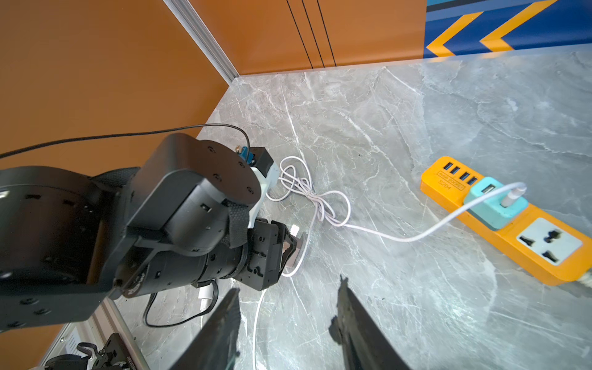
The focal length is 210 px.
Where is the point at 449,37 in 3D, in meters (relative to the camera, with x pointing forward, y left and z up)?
(0.394, -0.304, 0.254)

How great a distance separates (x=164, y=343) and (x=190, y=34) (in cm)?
75.7

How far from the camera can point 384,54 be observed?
474mm

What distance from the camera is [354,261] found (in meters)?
0.308

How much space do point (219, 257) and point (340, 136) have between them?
0.323 m

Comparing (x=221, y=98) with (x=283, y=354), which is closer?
(x=283, y=354)

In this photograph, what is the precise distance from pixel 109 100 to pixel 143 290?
58.8 centimetres

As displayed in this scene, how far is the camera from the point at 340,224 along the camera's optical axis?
1.031 ft

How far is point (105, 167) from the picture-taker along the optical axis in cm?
54.8

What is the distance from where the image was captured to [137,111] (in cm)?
57.9

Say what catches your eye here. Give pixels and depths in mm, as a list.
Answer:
- orange power strip (448, 189): 268 mm
- teal adapter (495, 204): 206 mm

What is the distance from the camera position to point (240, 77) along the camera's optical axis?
72.5 cm

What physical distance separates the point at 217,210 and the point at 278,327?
267 mm

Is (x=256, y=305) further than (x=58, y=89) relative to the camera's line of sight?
No

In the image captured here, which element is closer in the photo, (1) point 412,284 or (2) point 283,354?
(1) point 412,284

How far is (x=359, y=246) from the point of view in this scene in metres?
0.314

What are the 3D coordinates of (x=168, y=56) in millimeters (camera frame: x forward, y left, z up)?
(611, 358, 341)

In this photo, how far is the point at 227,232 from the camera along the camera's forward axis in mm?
145
